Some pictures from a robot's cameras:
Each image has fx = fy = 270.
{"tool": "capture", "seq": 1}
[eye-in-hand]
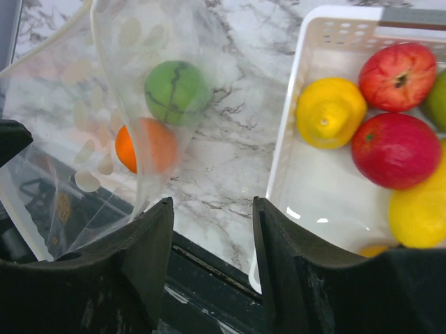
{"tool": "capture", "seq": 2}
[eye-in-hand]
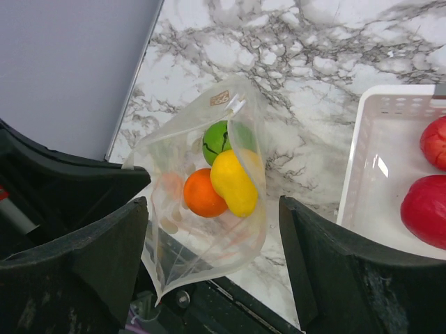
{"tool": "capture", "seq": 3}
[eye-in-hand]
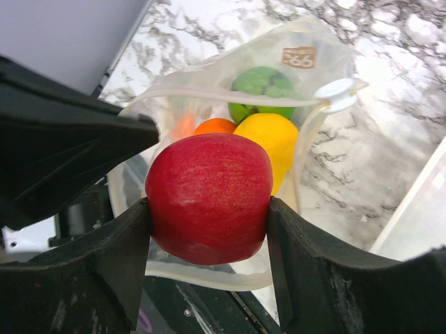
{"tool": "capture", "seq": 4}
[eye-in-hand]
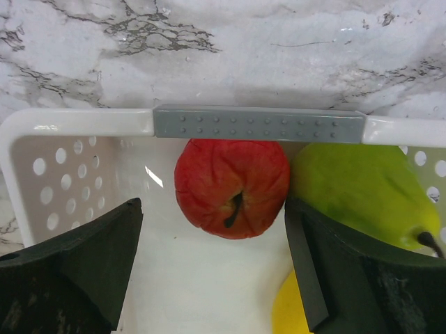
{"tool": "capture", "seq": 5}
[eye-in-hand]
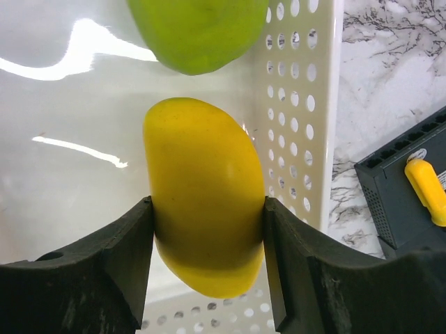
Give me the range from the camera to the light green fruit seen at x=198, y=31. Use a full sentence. Measured from the camera, the light green fruit seen at x=198, y=31 is 117 mm away.
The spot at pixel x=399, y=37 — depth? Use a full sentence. The z-distance from the camera to the spot at pixel x=399, y=37 is 211 mm.
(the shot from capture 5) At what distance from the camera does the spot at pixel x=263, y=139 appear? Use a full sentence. Relative to the camera, the spot at pixel x=263, y=139 sits at a depth of 208 mm.
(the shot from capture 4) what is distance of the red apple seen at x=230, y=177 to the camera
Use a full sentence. The distance between the camera and the red apple seen at x=230, y=177 comes out to 132 mm.
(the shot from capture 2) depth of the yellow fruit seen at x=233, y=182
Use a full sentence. Seen from the camera, the yellow fruit seen at x=233, y=182 lies at a depth of 335 mm.
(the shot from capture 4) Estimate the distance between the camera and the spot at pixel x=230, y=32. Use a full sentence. The distance between the lens and the spot at pixel x=230, y=32 is 166 mm.
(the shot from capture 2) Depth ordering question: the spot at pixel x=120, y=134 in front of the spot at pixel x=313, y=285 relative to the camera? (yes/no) No
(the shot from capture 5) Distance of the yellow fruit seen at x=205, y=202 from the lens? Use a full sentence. The yellow fruit seen at x=205, y=202 has a depth from the camera of 119 mm.
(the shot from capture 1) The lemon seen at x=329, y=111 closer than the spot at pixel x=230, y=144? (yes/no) Yes
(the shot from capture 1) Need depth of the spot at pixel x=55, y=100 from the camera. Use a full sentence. The camera sees the spot at pixel x=55, y=100 at a depth of 458 mm.
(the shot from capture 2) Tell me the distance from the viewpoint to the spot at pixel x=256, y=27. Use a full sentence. The estimated depth of the spot at pixel x=256, y=27 from the camera is 461 mm.
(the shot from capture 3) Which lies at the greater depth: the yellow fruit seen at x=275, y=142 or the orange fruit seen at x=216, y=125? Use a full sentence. Given the yellow fruit seen at x=275, y=142 and the orange fruit seen at x=216, y=125, the farther one from the lens is the orange fruit.
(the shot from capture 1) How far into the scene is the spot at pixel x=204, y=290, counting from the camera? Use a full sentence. Along the camera's viewing axis, the spot at pixel x=204, y=290 is 423 mm out.
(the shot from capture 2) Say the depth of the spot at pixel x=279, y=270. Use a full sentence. Relative to the camera, the spot at pixel x=279, y=270 sits at a depth of 409 mm.
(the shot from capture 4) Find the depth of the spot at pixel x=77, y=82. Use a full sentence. Judging by eye, the spot at pixel x=77, y=82 is 178 mm from the camera.
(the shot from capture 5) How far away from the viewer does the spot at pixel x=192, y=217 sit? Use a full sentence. The depth at the spot at pixel x=192, y=217 is 121 mm.
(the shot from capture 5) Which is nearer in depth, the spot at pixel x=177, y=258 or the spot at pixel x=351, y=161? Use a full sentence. Between the spot at pixel x=351, y=161 and the spot at pixel x=177, y=258, the nearer to the camera turns out to be the spot at pixel x=177, y=258.
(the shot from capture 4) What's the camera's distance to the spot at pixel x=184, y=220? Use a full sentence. The distance from the camera to the spot at pixel x=184, y=220 is 214 mm.
